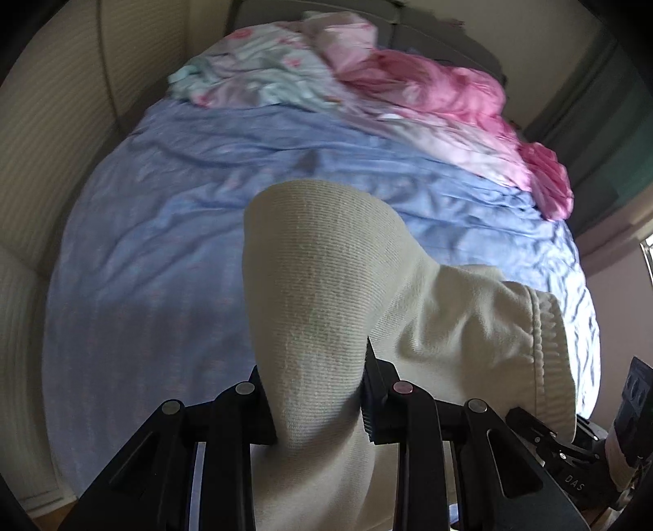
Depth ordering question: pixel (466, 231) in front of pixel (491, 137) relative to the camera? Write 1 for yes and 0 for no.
1
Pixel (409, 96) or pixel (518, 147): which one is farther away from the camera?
pixel (518, 147)
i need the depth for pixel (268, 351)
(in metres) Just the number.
0.08
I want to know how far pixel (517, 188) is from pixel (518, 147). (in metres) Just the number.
0.28
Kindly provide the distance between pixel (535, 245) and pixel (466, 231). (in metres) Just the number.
0.35
